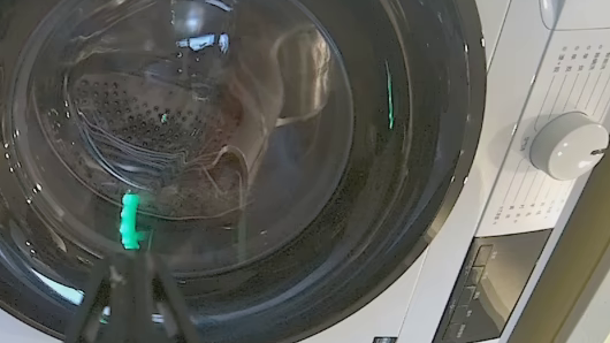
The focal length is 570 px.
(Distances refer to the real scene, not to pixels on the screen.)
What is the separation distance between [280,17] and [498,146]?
20.4 centimetres

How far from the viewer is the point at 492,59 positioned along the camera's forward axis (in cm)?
46.2

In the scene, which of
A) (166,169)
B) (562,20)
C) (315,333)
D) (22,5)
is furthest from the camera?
(315,333)

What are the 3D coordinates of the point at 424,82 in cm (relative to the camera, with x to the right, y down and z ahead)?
(8.0, -6.2, 43.7)

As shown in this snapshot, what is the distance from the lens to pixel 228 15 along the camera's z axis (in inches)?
17.18

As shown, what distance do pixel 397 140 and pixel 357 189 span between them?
5.3 centimetres

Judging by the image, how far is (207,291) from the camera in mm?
542

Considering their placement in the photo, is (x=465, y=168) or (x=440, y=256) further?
(x=440, y=256)

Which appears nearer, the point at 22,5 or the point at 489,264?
the point at 22,5

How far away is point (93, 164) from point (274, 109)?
0.554 ft

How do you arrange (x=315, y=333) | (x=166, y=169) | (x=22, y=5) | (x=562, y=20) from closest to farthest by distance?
(x=22, y=5) < (x=562, y=20) < (x=166, y=169) < (x=315, y=333)

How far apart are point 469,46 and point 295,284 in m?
0.244

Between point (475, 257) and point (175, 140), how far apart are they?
29.4cm

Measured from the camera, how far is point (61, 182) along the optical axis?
48.6 centimetres

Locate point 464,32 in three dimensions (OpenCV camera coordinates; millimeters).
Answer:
(100, -91, 416)

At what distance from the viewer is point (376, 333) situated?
0.615m

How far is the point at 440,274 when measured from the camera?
22.71 inches

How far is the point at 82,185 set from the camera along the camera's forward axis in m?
0.496

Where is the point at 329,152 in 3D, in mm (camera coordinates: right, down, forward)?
(18, -15, 493)

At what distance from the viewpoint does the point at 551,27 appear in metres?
0.456

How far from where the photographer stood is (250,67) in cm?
46.0

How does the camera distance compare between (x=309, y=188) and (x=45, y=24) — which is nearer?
(x=45, y=24)

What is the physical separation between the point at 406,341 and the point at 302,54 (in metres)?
0.337
